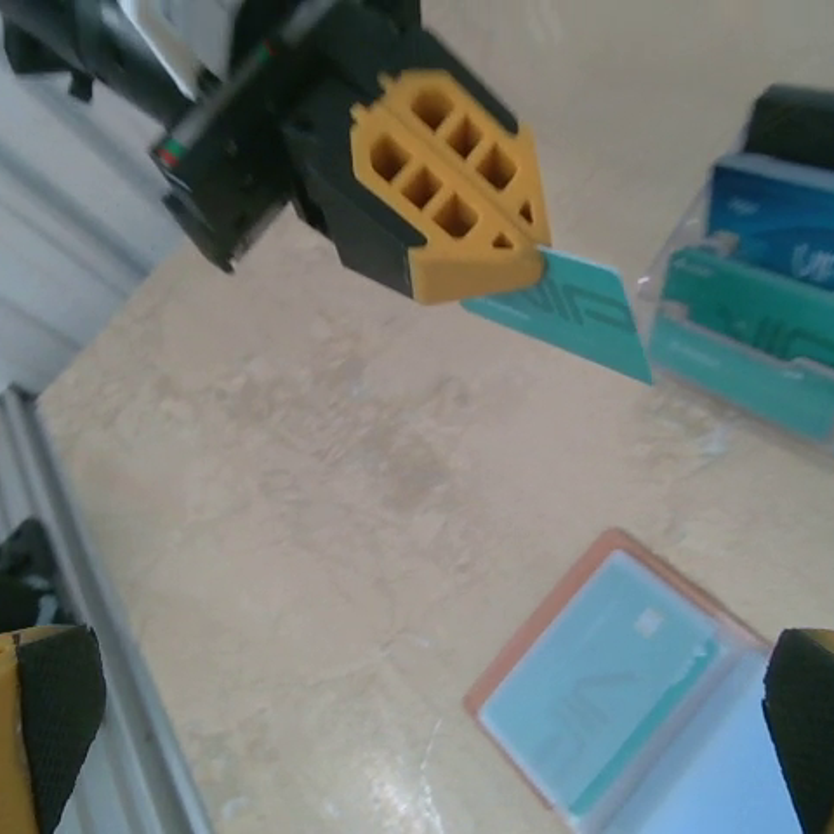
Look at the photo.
<question>Tell me how to nudge the arm so it's aiming right at the teal credit card near (624,669). In cm, please. Roughly is fine.</question>
<answer>right: 8cm, down: 14cm</answer>
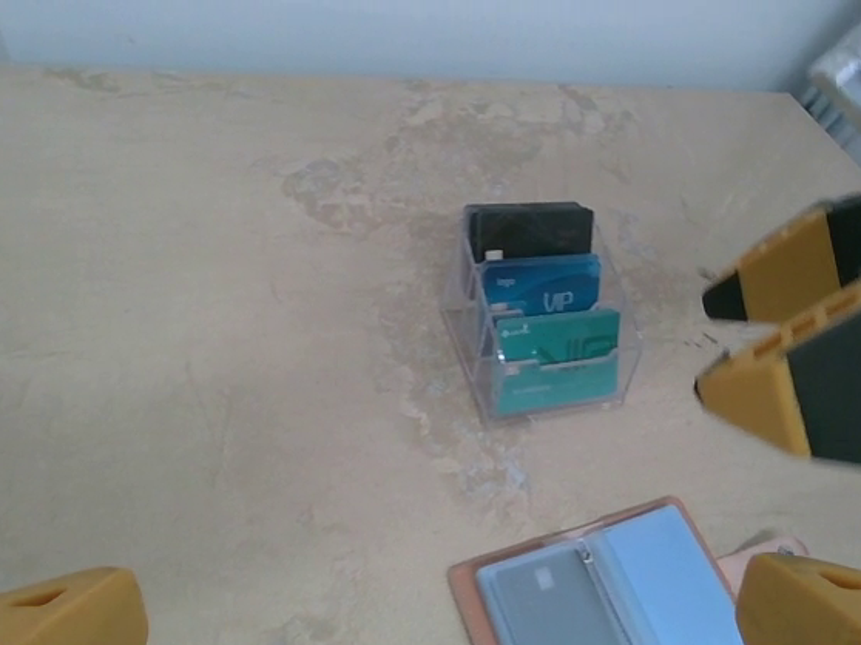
<question>Tell me how to nudge the arm so it's aiming right at the wallet. In cm, please. Roughly is fine.</question>
<answer>right: 9cm, down: 19cm</answer>
